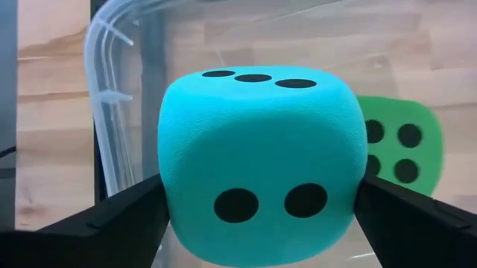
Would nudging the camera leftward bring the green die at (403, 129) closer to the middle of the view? no
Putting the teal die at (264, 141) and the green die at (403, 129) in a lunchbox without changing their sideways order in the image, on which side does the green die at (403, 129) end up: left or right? right
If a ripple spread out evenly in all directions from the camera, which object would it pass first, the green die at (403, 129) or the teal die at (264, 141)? the teal die
